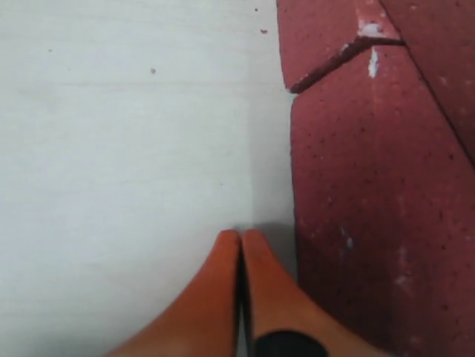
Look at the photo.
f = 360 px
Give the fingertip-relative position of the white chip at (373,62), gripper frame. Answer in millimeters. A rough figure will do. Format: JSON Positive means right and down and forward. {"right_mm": 36, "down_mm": -62, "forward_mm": 3}
